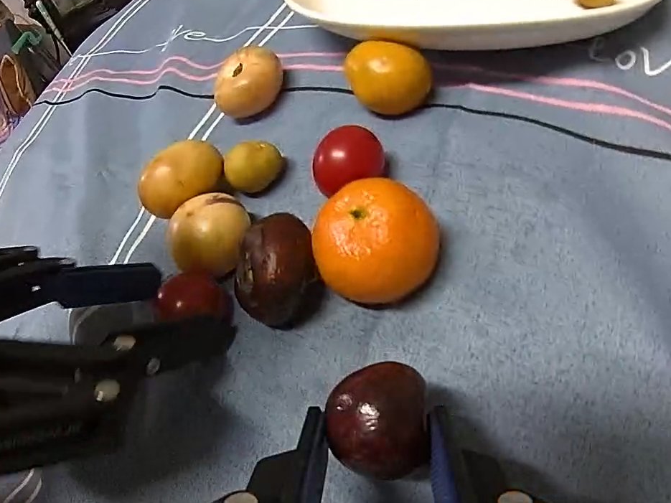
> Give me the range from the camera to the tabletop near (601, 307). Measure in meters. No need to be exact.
Close to 0.14 m.
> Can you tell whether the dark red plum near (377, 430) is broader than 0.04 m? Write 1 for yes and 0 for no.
0
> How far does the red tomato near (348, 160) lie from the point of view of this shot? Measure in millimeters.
The depth is 168 mm.
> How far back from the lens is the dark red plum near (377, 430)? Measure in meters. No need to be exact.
The depth is 0.11 m.
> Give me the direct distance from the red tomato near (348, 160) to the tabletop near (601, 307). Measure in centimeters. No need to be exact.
I'd say 11 cm.
